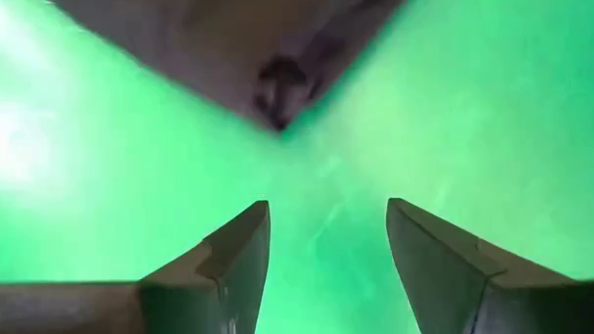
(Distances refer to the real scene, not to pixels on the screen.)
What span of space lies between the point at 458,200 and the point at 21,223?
0.842 feet

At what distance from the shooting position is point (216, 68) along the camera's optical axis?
18.6cm

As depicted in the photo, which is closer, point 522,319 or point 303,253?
point 522,319

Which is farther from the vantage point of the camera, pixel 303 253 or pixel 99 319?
pixel 303 253

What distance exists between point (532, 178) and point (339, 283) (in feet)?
0.359

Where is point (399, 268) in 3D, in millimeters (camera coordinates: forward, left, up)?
(96, -31, -31)

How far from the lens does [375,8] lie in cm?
17.9

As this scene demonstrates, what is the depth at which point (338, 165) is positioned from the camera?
0.173 m

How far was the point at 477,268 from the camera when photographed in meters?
0.061

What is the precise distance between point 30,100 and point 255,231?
21.9 cm

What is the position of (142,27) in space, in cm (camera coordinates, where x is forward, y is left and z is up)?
(19.7, 9.7, 8.7)

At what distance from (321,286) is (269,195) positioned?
55 mm

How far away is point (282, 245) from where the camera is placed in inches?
6.70

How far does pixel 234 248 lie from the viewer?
70 mm

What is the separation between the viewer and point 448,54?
0.572 feet

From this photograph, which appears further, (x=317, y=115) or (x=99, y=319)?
(x=317, y=115)

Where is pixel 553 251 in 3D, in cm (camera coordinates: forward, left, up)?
(14.8, -12.1, -4.0)

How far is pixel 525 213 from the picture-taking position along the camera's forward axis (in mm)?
153

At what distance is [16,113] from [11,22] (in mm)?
69

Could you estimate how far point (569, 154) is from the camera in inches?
6.08

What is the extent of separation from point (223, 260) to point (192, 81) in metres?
0.150
